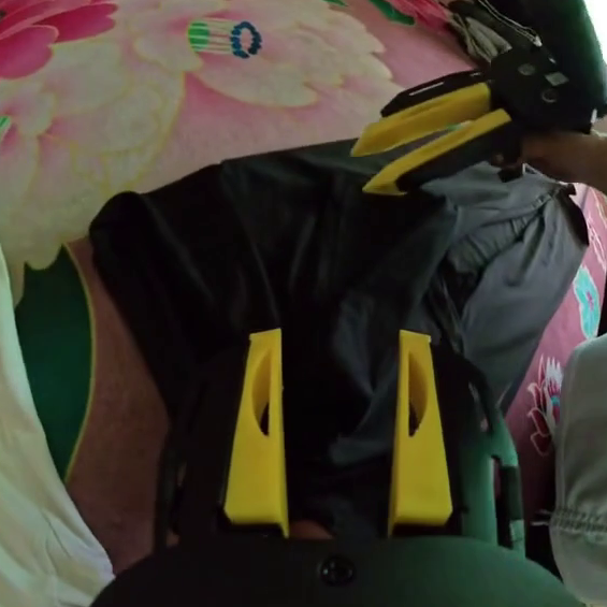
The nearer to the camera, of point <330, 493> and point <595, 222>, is point <330, 493>.
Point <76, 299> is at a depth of 17 centimetres.
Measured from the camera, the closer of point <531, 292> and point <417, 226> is point <417, 226>.
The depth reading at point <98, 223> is 18 centimetres.
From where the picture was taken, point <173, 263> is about 18 centimetres away.
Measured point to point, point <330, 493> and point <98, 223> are 23 centimetres apart.
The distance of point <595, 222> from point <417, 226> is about 79 centimetres.
